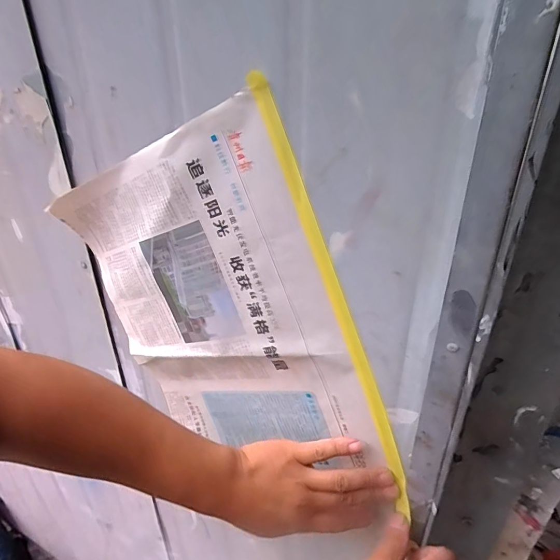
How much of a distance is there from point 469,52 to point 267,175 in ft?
0.500

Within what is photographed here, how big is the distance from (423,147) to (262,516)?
0.332 meters

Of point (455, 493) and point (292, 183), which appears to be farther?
point (455, 493)

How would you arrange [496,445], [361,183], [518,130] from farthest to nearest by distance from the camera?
[496,445] > [361,183] > [518,130]

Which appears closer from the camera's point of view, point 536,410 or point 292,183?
point 292,183

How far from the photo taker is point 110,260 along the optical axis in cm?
42.8

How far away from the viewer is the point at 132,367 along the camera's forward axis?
51.0cm

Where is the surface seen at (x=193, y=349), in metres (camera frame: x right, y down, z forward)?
(-0.092, 0.074, 0.409)

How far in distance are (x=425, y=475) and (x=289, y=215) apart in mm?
257

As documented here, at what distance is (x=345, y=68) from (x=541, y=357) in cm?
30.8

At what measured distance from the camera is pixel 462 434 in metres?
0.419

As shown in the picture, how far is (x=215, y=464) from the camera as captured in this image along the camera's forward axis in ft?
1.136

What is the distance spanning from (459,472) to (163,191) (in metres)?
0.442

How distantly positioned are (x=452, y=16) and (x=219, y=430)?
1.447 ft

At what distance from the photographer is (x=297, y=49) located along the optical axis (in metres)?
0.255

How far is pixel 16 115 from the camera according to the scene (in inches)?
15.74

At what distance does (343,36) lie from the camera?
235 mm

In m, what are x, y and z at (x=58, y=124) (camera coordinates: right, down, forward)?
(-0.221, -0.155, 0.386)

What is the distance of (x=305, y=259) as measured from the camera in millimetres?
314

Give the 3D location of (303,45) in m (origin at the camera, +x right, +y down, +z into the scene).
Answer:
(0.015, -0.153, 0.252)

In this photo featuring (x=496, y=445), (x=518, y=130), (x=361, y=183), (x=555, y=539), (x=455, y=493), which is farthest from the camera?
(x=555, y=539)

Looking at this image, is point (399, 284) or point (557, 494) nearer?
point (399, 284)

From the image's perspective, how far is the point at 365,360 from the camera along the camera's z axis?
1.080 ft
